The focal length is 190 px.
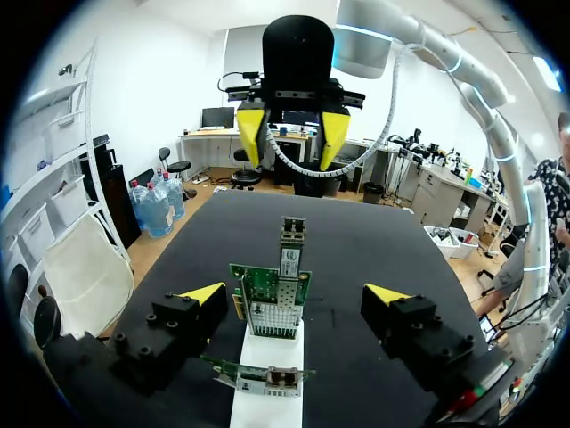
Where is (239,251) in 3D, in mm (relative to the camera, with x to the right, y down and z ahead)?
(-109, 68, 361)

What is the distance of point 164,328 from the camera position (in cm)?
5.1

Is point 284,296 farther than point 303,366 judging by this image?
No

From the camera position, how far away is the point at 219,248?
0.363 metres

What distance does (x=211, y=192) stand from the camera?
2.260m

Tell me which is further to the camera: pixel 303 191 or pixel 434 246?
pixel 303 191

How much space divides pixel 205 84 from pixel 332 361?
3516mm

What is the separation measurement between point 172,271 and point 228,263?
0.115m

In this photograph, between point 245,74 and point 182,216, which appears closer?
point 245,74

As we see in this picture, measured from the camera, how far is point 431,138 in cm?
222.4

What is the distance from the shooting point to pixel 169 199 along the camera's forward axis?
1494 millimetres

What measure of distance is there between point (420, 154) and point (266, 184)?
2028 millimetres

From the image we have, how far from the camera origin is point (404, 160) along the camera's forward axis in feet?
6.657

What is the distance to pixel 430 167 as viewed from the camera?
1.656 meters

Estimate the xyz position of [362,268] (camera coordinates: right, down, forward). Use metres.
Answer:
(0.139, 0.102, 0.348)

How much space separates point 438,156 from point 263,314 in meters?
2.255

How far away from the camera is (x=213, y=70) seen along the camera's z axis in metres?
2.158

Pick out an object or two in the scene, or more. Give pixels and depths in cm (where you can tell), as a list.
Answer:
- network port (283, 382)
- green circuit board (272, 298): 15.8 cm
- optical module (293, 234)
